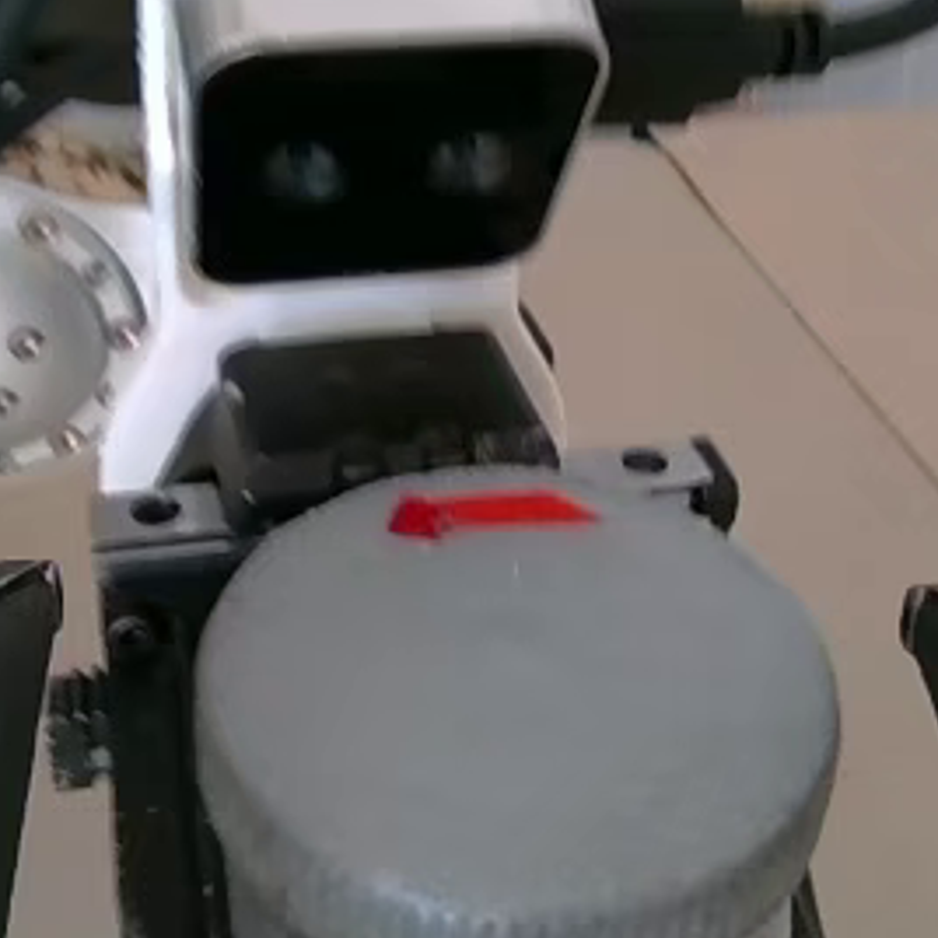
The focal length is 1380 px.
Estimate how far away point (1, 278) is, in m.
0.223
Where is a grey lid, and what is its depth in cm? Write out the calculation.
Location: (519, 764)
Edges: (197, 736), (834, 736)
Span in the image = 834 - 197 = 637 px
Real span ≈ 4.4 cm
Distance = focal length · real span / span in the image = 1380 · 4.4 / 637 = 9.5 cm
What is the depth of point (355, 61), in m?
0.124
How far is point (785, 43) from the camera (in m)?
0.155
